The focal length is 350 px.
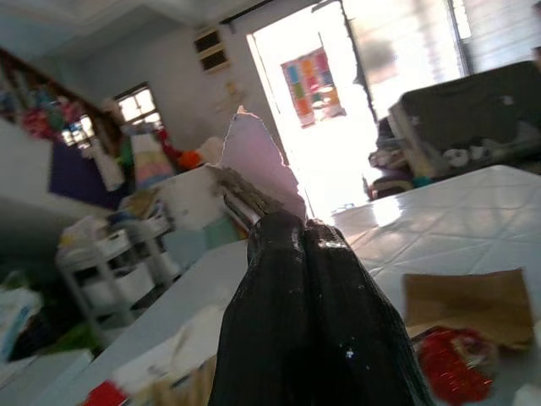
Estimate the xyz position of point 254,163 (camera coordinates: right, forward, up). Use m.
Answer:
(-0.005, 0.106, 0.012)

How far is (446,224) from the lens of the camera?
53.7 cm

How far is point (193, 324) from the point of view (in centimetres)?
46.4

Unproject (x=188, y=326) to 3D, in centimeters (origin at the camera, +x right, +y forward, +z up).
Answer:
(-11.5, 46.7, -17.0)

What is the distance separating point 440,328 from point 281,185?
0.759 ft

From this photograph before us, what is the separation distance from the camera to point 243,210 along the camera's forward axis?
0.11 metres

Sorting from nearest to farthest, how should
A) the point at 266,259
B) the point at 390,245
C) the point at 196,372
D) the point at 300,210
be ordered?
the point at 266,259 → the point at 300,210 → the point at 196,372 → the point at 390,245

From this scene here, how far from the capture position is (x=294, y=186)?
0.10 m

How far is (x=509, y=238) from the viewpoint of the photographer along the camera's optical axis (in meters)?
0.43

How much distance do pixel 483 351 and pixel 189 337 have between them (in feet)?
1.07

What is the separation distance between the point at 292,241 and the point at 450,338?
0.23 metres

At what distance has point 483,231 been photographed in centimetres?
46.8

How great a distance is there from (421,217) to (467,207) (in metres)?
0.07

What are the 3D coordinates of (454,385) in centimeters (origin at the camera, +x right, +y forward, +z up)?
(12.0, 22.7, -12.1)

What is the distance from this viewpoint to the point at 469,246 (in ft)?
1.45

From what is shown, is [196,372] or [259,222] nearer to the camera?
[259,222]

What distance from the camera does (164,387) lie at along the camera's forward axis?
343 millimetres

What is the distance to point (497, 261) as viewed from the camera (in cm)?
38.3

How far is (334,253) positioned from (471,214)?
0.56 metres

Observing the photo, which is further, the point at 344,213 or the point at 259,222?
the point at 344,213

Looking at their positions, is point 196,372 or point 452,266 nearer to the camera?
point 196,372

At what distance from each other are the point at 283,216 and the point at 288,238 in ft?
0.04

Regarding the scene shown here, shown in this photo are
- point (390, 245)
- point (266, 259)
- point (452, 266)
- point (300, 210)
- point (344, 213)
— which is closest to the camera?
point (266, 259)
